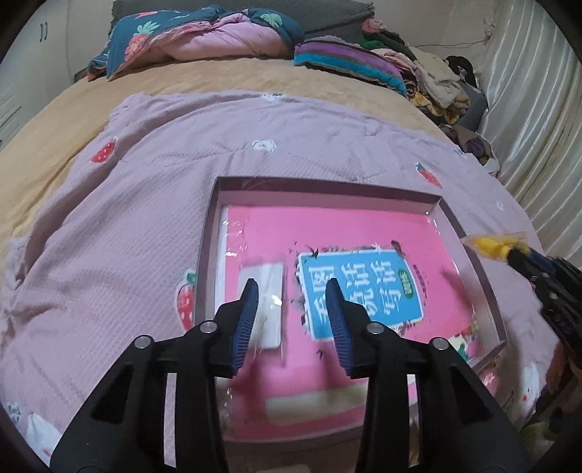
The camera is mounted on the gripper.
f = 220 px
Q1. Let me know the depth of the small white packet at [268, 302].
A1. 6.8 inches

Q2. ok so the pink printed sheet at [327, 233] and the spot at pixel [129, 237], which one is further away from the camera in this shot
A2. the pink printed sheet at [327, 233]

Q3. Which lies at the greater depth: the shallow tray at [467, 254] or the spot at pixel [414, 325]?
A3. the shallow tray at [467, 254]

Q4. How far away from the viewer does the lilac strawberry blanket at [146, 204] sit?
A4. 7.9 inches

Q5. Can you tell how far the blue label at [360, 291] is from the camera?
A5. 7.7 inches

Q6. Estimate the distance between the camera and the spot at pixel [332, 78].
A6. 29.9 inches

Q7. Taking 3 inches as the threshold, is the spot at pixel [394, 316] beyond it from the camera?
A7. yes

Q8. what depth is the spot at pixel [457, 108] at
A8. 46.6 inches

